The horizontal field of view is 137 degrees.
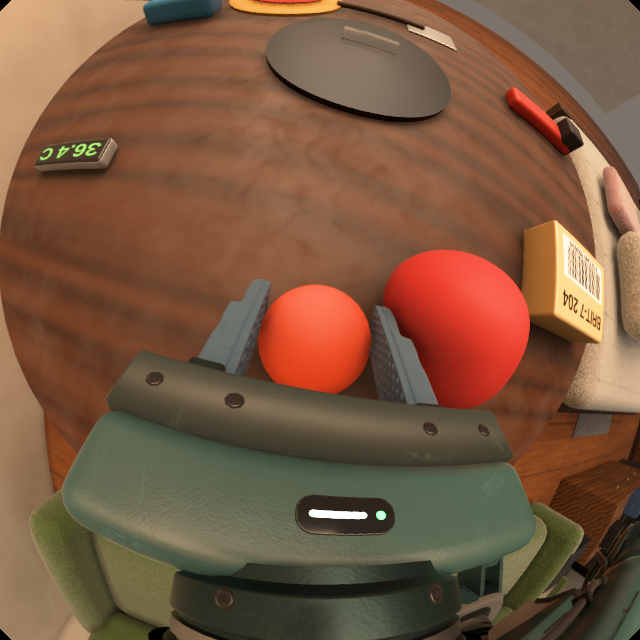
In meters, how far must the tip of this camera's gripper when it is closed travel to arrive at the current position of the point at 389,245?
0.09

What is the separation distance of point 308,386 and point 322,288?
51 mm

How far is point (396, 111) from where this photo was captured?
0.635 feet

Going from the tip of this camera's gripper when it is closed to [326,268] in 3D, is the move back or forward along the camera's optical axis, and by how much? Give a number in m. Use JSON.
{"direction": "forward", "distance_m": 0.040}

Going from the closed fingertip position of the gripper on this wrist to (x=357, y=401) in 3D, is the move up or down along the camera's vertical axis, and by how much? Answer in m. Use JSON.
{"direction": "down", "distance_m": 0.028}

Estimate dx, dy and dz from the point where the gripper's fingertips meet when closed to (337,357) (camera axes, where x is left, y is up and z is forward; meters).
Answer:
(-0.009, -0.026, -0.016)

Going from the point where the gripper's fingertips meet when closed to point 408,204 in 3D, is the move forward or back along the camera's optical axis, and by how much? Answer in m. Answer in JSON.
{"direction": "forward", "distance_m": 0.051}

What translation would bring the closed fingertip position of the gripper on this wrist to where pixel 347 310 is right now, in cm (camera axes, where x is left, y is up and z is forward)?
(-1.4, -0.2, -1.5)

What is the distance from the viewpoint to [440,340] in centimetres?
12.1

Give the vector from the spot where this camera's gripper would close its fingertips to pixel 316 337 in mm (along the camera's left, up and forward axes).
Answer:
(2, -16, -17)

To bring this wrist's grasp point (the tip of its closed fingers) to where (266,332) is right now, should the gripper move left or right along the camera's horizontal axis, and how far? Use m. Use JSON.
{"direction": "left", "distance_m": 0.027}

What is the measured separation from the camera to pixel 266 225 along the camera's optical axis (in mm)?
187

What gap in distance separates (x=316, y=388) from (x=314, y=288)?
52 mm

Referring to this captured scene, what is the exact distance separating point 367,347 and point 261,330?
5.7 centimetres

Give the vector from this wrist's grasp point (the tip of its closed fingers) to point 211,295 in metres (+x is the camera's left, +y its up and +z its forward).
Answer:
(0.078, 0.011, 0.029)

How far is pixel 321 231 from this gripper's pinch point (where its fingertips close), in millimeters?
71

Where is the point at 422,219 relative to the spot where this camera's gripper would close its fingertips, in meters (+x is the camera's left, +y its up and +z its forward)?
(-0.087, 0.079, 0.053)

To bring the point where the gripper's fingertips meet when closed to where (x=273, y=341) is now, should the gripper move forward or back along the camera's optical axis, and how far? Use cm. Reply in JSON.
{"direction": "back", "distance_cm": 2.0}

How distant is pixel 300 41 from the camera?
7.06 inches

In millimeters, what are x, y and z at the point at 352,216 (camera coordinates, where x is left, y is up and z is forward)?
(-25, 80, 196)
